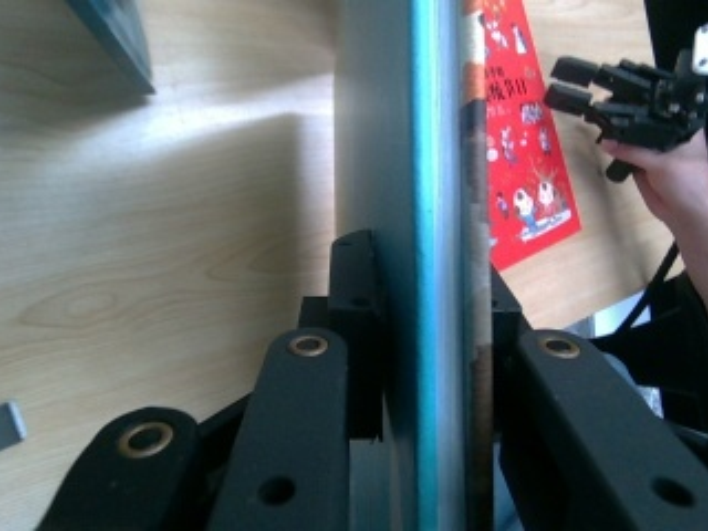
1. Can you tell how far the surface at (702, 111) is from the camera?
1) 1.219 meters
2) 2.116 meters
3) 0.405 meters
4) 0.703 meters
3
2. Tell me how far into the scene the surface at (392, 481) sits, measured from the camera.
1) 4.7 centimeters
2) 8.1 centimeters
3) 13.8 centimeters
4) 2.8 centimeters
2
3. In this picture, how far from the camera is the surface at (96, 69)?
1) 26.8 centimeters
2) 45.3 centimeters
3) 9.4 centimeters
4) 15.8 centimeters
1
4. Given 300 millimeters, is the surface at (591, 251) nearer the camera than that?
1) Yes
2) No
2
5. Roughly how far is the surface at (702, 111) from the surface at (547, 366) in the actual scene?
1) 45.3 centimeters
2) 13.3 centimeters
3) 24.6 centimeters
1
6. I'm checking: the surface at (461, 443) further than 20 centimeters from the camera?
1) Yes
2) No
2
